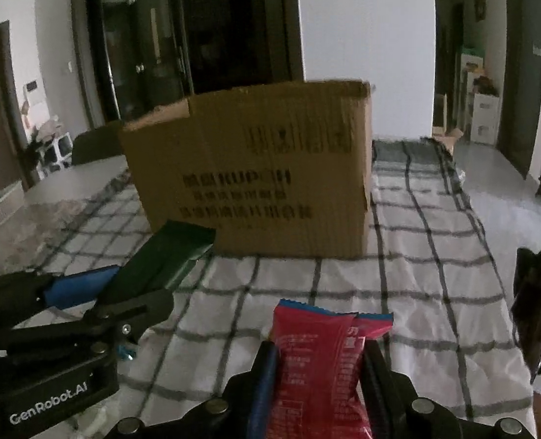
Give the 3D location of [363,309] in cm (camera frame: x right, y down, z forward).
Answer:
(7.1, 6.9, 21.8)

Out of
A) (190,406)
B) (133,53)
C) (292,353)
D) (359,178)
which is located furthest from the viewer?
(133,53)

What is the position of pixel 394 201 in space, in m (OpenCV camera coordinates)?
(0.153, -0.025, 0.355)

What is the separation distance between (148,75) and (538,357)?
208.0 centimetres

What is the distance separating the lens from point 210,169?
257mm

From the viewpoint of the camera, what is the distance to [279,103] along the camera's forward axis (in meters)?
0.211

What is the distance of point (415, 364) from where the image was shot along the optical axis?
0.165m

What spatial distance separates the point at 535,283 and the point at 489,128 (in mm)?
3266

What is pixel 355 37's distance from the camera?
1118 millimetres

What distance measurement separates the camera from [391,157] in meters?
0.489

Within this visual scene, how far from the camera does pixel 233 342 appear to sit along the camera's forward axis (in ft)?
0.695

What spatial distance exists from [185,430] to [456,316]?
21.1 centimetres

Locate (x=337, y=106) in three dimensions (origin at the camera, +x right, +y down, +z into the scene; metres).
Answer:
(0.044, -0.081, 0.200)

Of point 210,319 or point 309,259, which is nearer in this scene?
point 210,319

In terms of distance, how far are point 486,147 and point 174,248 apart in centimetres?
343.5

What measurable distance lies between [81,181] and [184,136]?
0.688m

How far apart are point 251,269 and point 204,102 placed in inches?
9.02

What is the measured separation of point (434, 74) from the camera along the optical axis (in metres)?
1.082

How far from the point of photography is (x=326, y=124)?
210mm

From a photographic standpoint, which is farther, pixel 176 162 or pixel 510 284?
pixel 510 284

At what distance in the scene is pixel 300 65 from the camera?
1.263 metres

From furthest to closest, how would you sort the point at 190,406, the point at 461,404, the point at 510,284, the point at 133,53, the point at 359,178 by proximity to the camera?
the point at 133,53 > the point at 510,284 > the point at 359,178 > the point at 190,406 > the point at 461,404
